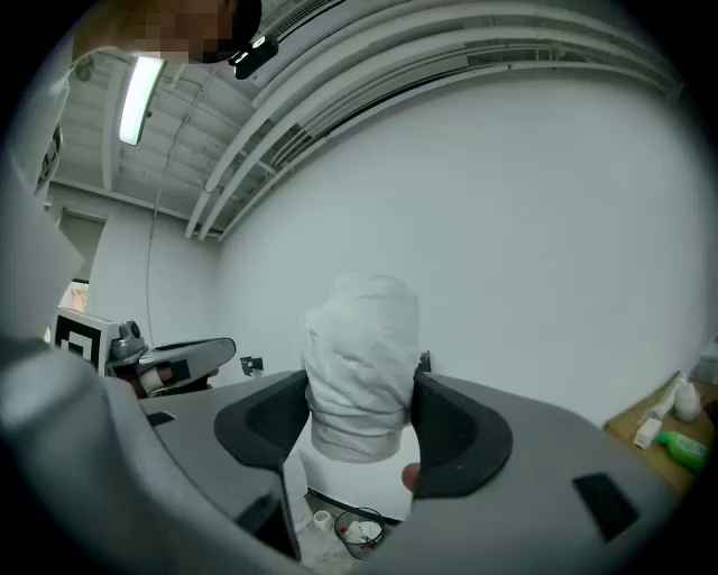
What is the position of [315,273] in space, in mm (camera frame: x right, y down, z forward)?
(-236, -76, 915)

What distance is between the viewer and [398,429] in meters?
0.076

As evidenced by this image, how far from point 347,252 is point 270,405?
2.622ft

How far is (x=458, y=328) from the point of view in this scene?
21.27 inches

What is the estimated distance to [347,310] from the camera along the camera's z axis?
0.084 meters

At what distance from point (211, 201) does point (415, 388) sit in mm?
2254

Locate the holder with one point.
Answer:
[423,362]

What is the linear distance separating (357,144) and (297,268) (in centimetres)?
89.6

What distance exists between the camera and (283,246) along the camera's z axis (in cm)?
111.7

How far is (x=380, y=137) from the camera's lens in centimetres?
82.1

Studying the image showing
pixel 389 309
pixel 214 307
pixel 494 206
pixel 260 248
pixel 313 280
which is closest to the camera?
pixel 389 309

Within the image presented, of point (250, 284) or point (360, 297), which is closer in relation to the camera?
point (360, 297)

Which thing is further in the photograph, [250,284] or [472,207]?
[250,284]

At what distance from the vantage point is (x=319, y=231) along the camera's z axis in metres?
0.945

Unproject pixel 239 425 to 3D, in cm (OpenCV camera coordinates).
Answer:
(-3.8, 4.4, 3.8)

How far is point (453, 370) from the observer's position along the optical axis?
528 millimetres

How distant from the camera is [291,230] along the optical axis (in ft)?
3.597

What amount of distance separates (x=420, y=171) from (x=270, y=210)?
1224 millimetres
